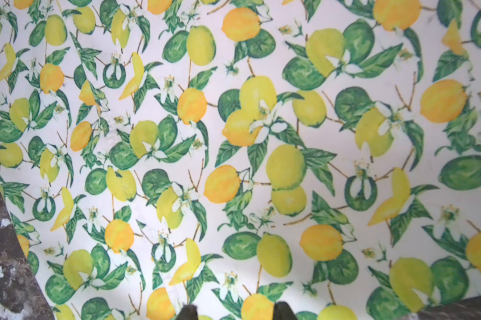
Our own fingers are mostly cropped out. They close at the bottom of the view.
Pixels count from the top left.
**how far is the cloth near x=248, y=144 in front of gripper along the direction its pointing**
Approximately 0.078 m

